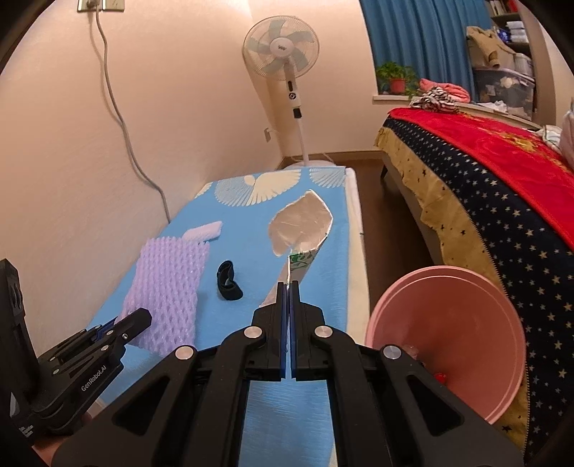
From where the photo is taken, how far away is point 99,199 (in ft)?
1.078

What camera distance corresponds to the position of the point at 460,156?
0.340 meters

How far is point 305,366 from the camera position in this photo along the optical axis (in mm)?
65

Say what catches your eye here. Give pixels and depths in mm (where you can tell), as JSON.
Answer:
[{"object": "white foam roll", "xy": [204, 232], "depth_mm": 449}, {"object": "black band", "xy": [227, 282]}, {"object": "standing fan", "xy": [283, 57], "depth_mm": 954}, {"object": "cable", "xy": [121, 121]}, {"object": "starred cover", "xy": [502, 187]}, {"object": "pink bin", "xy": [448, 333], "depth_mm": 294}]

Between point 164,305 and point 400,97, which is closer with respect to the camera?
point 164,305

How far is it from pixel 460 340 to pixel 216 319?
41.6 centimetres

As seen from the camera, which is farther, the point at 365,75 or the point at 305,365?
the point at 365,75

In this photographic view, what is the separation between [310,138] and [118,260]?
149.9 cm

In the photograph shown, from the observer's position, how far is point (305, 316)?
9.3 cm

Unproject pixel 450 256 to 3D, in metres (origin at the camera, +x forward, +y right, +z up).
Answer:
(0.392, 0.367, -0.046)

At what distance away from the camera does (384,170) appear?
1.241 metres

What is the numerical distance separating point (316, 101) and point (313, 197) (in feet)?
4.944

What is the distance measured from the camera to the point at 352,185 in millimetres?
505

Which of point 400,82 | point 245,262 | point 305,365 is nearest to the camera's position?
point 305,365

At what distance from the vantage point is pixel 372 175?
1.352 m

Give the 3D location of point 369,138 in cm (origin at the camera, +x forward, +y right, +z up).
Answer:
(147.0, 62.4, 73.1)

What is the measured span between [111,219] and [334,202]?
0.484 metres

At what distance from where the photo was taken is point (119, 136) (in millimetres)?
358
